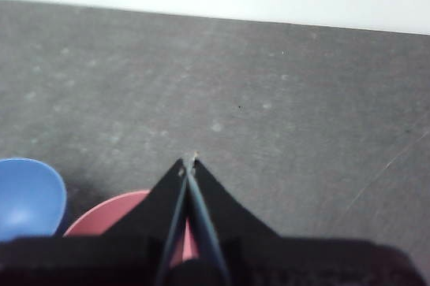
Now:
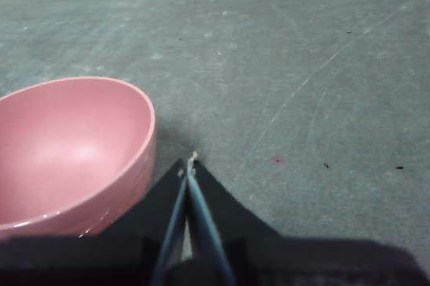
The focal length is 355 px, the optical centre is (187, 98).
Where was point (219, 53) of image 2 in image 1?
[277, 136]
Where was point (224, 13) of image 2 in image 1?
[284, 76]
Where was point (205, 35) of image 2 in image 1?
[264, 106]
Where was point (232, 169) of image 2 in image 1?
out of view
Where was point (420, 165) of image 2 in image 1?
out of view
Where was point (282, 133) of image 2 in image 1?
hidden
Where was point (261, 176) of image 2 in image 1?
out of view
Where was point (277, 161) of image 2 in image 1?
out of view
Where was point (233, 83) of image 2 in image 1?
[289, 180]
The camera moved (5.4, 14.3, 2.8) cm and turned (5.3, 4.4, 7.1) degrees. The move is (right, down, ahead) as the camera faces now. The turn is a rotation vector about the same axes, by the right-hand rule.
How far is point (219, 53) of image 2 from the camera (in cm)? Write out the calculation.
Same point in image 1: (277, 136)
Lens distortion: small
With the camera's turn undone = (277, 136) rotated by (-5.3, -4.4, -7.1) degrees = (255, 159)
Parallax in y = 159 - 53 = 106 px
Pixels from centre = 159 - 98 = 61 px
Depth = (focal length * move down - pixels from centre * move ahead) / parallax = (355 * 14.3 - 61 * 2.8) / 106 = (5076.5 - 170.8) / 106 = 4905.7 / 106 = 46.3 cm
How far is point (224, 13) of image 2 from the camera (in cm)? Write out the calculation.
Same point in image 1: (284, 76)
Lens distortion: small
With the camera's turn undone = (284, 76) rotated by (-5.3, -4.4, -7.1) degrees = (254, 99)
Parallax in y = 99 - 13 = 86 px
Pixels from centre = 99 - 98 = 1 px
Depth = (focal length * move down - pixels from centre * move ahead) / parallax = (355 * 14.3 - 1 * 2.8) / 86 = (5076.5 - 2.8) / 86 = 5073.7 / 86 = 59.0 cm
